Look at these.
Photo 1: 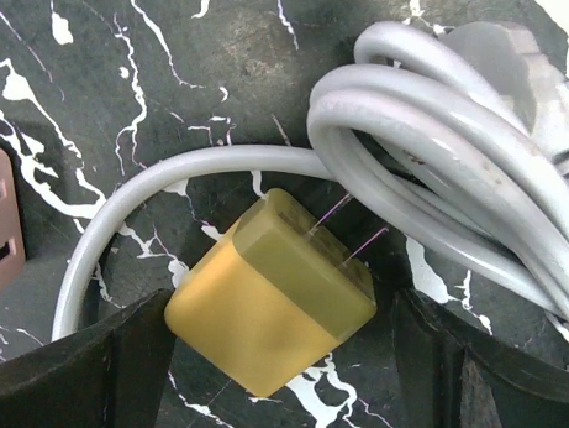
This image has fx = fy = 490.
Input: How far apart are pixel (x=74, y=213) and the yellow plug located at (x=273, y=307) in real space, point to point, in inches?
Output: 2.7
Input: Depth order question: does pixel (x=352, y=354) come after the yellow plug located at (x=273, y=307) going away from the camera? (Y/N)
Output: Y.
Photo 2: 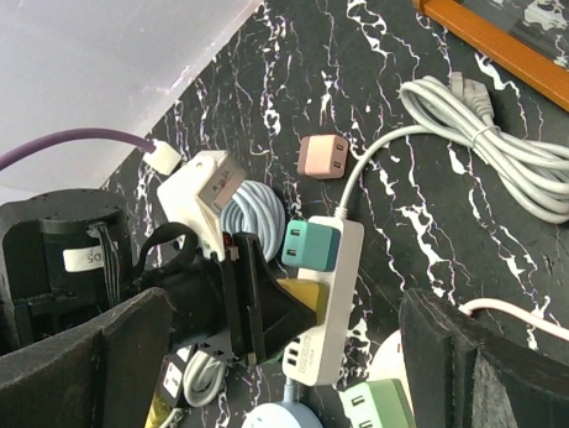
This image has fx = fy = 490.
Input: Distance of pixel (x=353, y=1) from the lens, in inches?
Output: 21.0
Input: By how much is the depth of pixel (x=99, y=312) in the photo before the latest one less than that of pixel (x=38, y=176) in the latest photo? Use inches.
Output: 31.1
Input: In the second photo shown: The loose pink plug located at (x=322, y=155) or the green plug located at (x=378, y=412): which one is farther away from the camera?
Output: loose pink plug
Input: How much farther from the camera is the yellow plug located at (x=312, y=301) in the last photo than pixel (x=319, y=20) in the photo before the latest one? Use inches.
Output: 11.6
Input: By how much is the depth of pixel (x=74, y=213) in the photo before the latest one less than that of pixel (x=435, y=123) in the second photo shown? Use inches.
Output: 10.1
